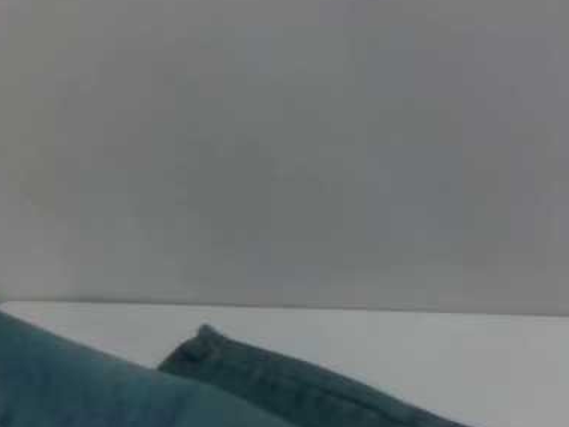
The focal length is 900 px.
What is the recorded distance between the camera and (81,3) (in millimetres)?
538

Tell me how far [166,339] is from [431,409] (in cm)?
25.6

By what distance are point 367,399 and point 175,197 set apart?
0.216 metres

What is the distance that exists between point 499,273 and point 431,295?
0.053m

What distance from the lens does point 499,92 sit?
41.7 cm

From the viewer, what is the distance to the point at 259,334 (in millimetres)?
603

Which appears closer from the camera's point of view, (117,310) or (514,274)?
(514,274)

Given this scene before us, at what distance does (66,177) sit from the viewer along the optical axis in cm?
67.7

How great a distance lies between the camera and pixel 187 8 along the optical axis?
0.492 meters

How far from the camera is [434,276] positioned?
0.522 meters

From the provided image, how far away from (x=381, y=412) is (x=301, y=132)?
0.520 ft

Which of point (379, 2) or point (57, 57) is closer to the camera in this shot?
point (379, 2)

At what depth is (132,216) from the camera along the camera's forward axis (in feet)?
2.178

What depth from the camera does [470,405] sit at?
0.449m

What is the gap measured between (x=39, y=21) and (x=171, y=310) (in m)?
0.240

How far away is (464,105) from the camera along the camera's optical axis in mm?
433

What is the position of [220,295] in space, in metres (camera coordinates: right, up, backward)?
(-0.047, -0.061, -0.665)

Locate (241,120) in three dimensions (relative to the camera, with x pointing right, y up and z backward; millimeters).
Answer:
(-25, 54, -526)

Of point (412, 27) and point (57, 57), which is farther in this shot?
point (57, 57)

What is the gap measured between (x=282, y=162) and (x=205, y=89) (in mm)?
62

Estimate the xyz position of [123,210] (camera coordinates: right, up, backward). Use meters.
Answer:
(-0.118, 0.002, -0.666)
